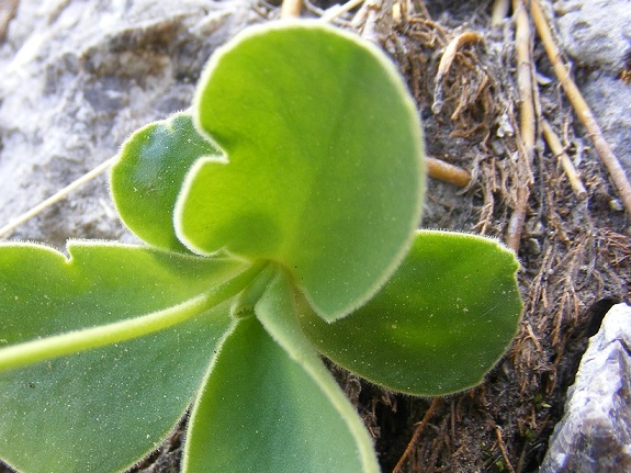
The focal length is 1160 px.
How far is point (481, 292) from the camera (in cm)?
14.9
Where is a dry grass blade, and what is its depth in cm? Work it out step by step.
Location: (563, 160)
Endpoints: (542, 121), (585, 199)
Size in the image = sqrt((585 - 542)**2 + (199 - 121)**2) = 89 px
Actual size ~ 1.3 cm
Distance from the camera = focal length * actual size / size in the image = 1160 * 1.3 / 89 = 16.9 cm
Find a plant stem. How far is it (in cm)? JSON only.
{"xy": [7, 358], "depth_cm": 12.5}
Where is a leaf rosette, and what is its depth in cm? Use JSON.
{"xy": [259, 319], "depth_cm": 15.1}
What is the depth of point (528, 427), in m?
0.156
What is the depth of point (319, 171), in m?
0.139
